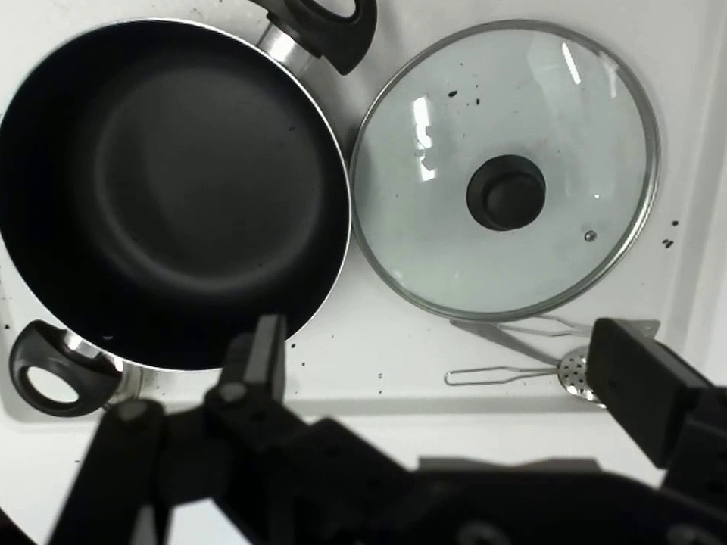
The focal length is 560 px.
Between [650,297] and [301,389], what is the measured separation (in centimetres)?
33.4

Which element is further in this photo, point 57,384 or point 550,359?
point 550,359

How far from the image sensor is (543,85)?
0.443 metres

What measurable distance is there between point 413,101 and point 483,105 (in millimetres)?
56

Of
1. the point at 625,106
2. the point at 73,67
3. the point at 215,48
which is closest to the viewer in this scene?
the point at 73,67

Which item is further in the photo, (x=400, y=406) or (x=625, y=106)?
(x=400, y=406)

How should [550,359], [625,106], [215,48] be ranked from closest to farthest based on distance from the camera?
[215,48], [625,106], [550,359]

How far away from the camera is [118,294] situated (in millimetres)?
461

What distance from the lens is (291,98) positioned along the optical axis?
17.08 inches

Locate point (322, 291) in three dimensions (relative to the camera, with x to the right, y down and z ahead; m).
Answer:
(-0.031, 0.015, 0.419)

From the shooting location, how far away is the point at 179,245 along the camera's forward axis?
1.602ft

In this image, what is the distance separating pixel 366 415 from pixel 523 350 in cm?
16.5

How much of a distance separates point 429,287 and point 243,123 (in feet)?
0.707

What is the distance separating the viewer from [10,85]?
1.439 ft

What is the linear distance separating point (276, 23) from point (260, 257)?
0.701 feet

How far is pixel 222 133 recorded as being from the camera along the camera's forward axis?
1.496 feet

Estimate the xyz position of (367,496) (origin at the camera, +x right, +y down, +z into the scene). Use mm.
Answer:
(1, 33, 82)

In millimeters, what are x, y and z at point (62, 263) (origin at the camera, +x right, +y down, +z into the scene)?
(-238, -7, 426)

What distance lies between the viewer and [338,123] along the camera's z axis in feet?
1.491

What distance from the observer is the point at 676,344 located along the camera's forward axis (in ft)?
1.747

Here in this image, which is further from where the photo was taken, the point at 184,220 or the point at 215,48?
the point at 184,220

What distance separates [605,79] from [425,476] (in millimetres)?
436

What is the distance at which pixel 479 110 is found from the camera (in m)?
0.449
